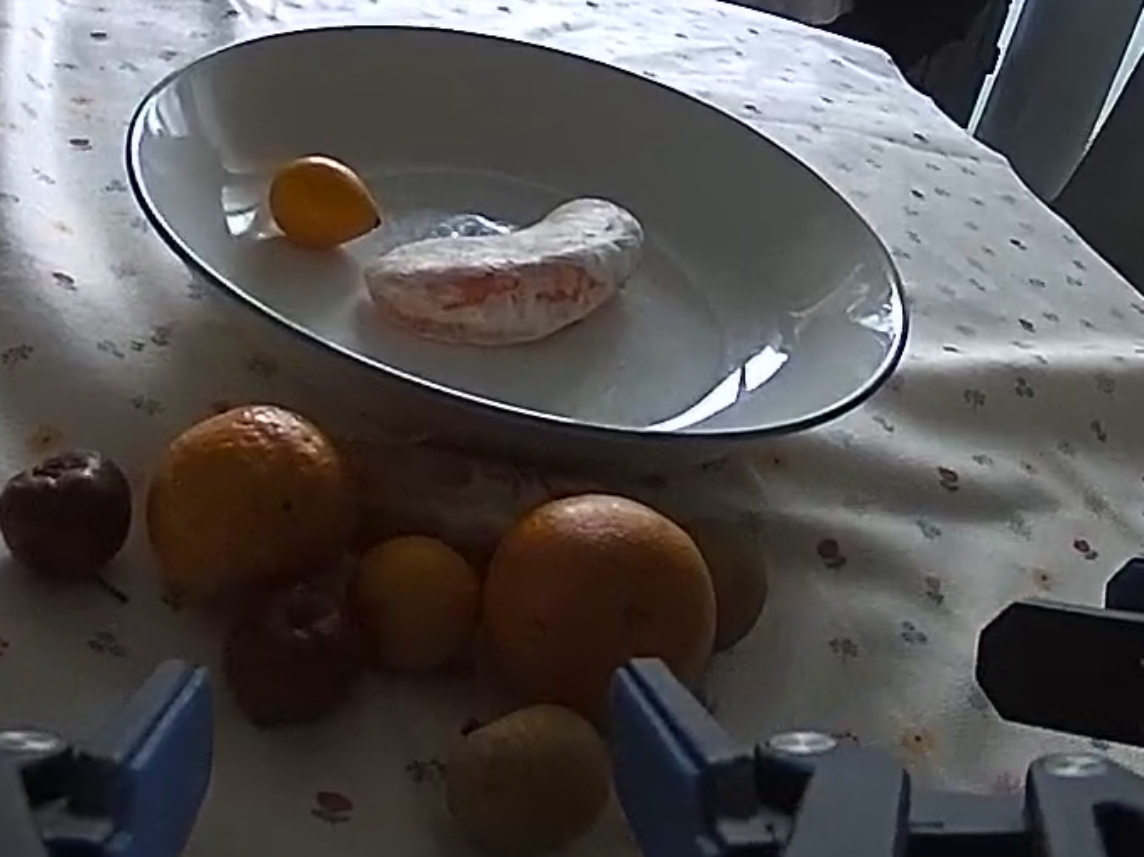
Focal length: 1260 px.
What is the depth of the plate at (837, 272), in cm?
31.8
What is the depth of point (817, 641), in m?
0.262
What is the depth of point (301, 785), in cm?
20.9
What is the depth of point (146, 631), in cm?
23.0
